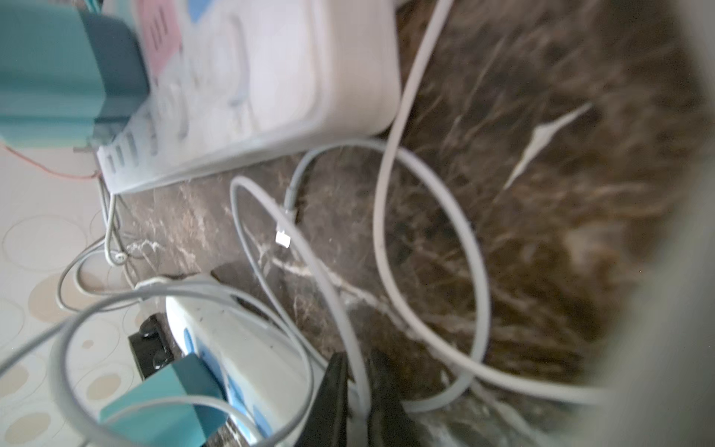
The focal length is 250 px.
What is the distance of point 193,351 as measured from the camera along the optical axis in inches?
6.68

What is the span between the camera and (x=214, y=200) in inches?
6.32

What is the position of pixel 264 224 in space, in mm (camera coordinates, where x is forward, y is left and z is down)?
(127, 46, 1)

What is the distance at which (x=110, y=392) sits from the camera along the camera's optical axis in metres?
0.59

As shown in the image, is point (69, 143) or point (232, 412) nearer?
point (232, 412)

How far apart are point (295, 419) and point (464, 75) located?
0.402 ft

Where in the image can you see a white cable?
(358, 363)

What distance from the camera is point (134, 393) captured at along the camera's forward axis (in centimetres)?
14.5

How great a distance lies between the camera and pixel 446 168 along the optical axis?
0.208 ft

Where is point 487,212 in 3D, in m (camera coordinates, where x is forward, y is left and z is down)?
(0.060, -0.031, -0.002)

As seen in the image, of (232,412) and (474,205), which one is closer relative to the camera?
(474,205)

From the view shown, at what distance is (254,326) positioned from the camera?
0.15 metres

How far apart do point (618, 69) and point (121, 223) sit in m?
0.61

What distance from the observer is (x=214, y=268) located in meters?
0.19

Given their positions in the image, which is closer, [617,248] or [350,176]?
[617,248]

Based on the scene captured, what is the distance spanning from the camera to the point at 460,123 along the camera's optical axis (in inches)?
2.32

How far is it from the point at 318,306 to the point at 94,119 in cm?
13.3

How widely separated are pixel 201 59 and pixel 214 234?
0.424 feet
